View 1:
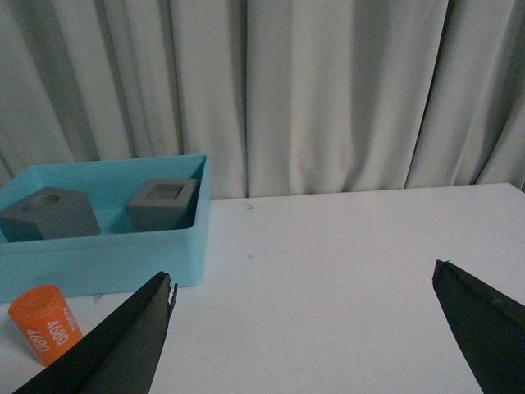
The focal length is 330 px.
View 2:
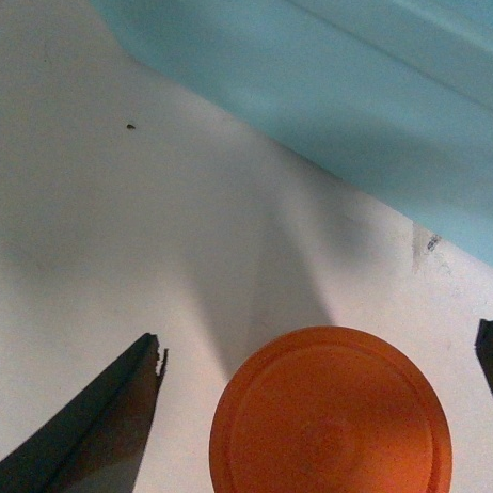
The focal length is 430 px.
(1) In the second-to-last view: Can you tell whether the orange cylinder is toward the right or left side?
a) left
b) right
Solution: a) left
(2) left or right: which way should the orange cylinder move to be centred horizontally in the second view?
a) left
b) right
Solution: a) left
